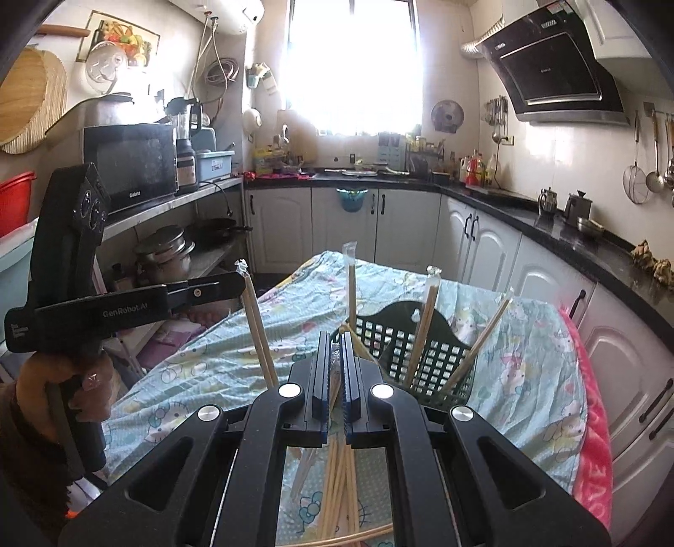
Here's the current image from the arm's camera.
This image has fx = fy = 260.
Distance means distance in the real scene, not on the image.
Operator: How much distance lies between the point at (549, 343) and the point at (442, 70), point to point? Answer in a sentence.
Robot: The distance separating the point at (549, 343) and the point at (442, 70) is roughly 224 centimetres.
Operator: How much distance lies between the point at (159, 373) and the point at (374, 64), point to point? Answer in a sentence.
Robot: The distance separating the point at (159, 373) and the point at (374, 64) is roughly 240 centimetres.
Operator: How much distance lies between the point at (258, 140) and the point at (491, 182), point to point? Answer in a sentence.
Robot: The distance separating the point at (258, 140) and the point at (491, 182) is roughly 182 centimetres.
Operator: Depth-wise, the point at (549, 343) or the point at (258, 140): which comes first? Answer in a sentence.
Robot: In this photo, of the point at (549, 343) and the point at (258, 140), the one closer to the camera is the point at (549, 343).
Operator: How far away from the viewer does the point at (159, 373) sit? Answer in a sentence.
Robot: In this image, the depth of the point at (159, 373) is roughly 36 centimetres.
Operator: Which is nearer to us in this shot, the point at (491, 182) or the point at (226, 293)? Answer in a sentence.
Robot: When the point at (491, 182) and the point at (226, 293) are compared by distance to the camera, the closer is the point at (226, 293).
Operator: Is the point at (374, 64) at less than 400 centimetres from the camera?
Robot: yes
